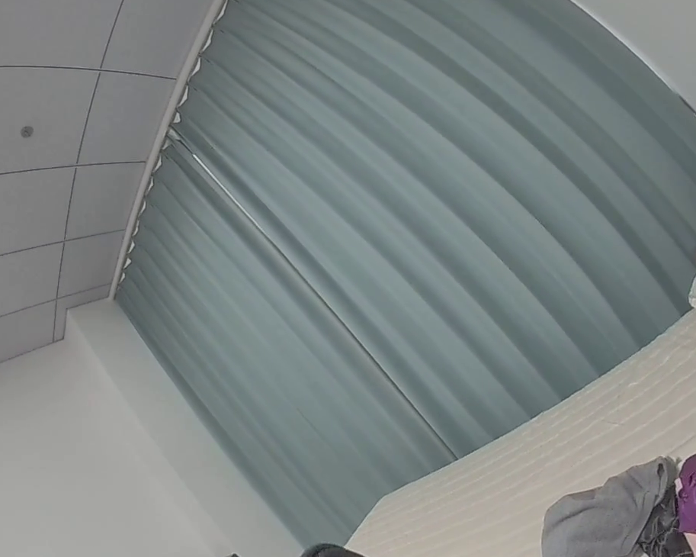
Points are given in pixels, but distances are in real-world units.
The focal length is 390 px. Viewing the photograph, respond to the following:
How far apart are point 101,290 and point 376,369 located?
249.0 cm

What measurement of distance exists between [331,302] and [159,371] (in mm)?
1809

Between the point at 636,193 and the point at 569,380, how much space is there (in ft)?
2.510

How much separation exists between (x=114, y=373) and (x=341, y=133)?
2406 millimetres

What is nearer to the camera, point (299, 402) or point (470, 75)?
point (470, 75)

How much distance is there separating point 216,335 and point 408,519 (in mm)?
1781

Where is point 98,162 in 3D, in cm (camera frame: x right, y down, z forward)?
(-148.7, -78.1, 215.7)

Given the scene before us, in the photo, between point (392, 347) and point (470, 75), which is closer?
point (470, 75)

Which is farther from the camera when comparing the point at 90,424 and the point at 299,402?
the point at 90,424

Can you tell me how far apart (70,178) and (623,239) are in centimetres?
278.4

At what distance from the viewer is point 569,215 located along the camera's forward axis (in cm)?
143.8

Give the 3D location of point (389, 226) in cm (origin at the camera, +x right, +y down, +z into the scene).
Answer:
(18.8, -23.5, 181.1)

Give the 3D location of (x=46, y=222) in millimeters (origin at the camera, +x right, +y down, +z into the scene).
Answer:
(-1877, -447, 2111)

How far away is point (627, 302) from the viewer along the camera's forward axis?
53.92 inches

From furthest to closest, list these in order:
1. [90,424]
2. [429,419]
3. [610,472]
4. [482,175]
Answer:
1. [90,424]
2. [429,419]
3. [482,175]
4. [610,472]

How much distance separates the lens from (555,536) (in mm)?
507

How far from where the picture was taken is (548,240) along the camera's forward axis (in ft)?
4.899

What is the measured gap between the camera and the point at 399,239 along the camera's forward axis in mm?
1797

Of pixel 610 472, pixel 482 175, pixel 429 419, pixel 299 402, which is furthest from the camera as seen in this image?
pixel 299 402

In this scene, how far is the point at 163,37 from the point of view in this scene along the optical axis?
192.1cm

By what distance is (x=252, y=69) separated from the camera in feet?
6.591

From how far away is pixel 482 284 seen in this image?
164.7 centimetres

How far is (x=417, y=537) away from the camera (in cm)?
105.0
